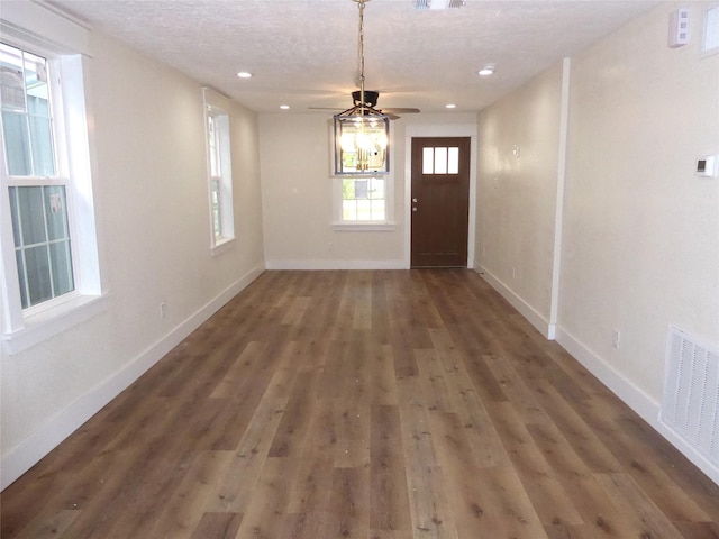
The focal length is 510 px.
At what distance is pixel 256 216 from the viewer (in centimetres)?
748

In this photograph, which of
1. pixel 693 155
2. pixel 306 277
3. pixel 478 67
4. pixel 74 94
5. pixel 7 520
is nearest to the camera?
pixel 7 520

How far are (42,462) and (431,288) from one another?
4.85 m

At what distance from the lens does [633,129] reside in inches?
124

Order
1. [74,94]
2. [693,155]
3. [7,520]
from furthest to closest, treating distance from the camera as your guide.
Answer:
1. [74,94]
2. [693,155]
3. [7,520]

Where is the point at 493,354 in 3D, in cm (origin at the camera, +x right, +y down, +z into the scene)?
(109, 69, 418)

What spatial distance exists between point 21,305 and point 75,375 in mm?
592

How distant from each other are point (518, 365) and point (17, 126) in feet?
11.7

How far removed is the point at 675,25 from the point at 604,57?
945mm

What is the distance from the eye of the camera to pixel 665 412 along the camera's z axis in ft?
9.14

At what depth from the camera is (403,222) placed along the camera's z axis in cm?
785

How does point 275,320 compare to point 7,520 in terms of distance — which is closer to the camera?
point 7,520

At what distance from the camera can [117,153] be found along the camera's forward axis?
3480mm

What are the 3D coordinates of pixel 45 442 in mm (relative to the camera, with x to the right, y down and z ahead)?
(-1636, 904, 2672)

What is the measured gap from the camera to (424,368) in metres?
3.88

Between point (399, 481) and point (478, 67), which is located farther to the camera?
point (478, 67)

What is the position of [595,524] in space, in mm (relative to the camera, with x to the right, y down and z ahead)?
(971, 1049, 2105)

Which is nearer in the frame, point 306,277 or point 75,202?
point 75,202

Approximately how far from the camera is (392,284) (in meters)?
6.89

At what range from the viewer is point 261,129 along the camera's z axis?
25.0 ft

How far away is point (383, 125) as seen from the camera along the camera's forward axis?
3578mm

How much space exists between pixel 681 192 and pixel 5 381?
136 inches

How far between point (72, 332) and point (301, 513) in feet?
5.67
